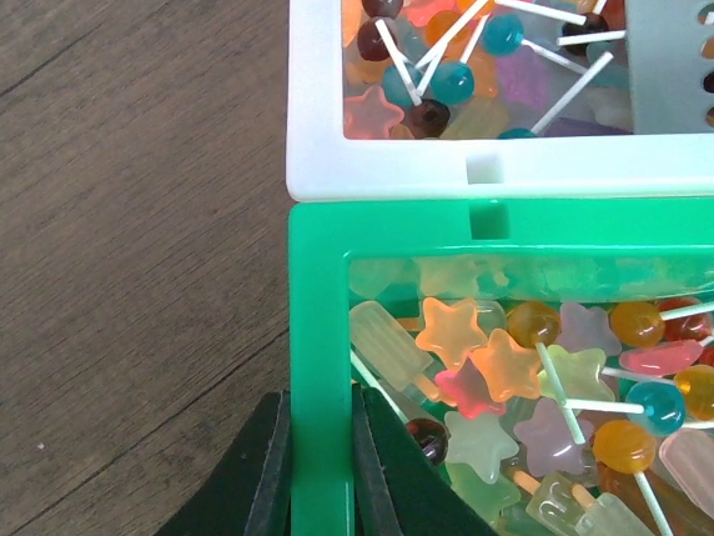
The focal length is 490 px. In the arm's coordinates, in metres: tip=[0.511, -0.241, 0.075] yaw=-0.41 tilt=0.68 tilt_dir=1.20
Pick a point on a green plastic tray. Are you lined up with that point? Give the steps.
Green plastic tray: pixel (584, 251)
Spot straight below the gripper: (322, 418)
Gap right in the image ≈ 0.047 m
Gap up in the image ≈ 0.028 m
Image right, in the arm's axes = (cos(yaw), sin(yaw)) = (cos(-0.41), sin(-0.41)) = (0.917, -0.399)
Image up, in the arm's axes = (-sin(yaw), cos(yaw)) = (0.399, 0.917)
Move = gap right · image right + gap up · image up = 0.047 · (0.917, -0.399) + 0.028 · (0.399, 0.917) = (0.054, 0.007) m
New position = tip + move = (0.511, -0.241) + (0.054, 0.007) = (0.565, -0.234) m
Length of the move = √(0.054² + 0.007²) = 0.054 m
Lined up (within 0.02 m)? 0.054 ≥ 0.02, so no
